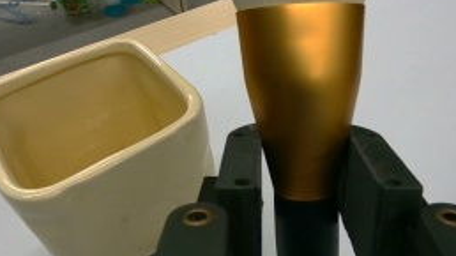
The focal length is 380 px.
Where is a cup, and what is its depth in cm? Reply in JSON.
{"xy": [85, 150], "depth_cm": 21.5}
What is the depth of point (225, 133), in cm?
30.5
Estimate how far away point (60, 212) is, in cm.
13.7
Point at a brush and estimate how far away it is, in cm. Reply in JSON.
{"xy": [299, 87], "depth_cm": 7.4}
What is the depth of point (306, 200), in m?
0.089
